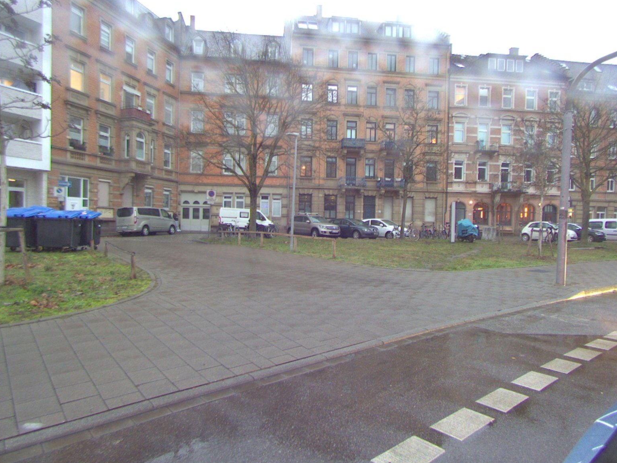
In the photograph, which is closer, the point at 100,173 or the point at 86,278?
the point at 86,278

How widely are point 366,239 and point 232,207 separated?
44.9ft

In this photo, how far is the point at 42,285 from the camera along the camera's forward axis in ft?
22.4

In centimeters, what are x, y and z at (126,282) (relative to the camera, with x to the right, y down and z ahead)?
(-377, 102, 806)

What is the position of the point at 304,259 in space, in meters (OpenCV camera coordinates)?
(-0.12, 0.88, 12.95)

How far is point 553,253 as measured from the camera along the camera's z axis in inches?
682

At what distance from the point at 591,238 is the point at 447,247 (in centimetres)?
1607

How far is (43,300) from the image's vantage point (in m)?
6.04

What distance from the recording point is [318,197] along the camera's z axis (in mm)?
38427

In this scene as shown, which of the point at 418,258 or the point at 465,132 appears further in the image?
the point at 465,132

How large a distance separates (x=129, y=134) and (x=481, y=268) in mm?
26512

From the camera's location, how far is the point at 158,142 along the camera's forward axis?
33.5 m

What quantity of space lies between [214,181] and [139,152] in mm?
7980

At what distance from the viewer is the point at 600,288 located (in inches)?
396

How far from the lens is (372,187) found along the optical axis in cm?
3908

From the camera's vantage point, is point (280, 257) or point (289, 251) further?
point (289, 251)

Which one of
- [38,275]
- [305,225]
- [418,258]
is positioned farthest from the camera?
[305,225]

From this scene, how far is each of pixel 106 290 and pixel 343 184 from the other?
3252 cm

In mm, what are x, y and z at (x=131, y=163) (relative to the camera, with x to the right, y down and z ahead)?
(-13219, -4849, 29047)

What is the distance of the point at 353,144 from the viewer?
3771 centimetres

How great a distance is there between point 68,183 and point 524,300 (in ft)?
81.1

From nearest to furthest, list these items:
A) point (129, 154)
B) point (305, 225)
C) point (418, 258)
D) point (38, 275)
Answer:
point (38, 275) < point (418, 258) < point (305, 225) < point (129, 154)

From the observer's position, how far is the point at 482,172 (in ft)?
154
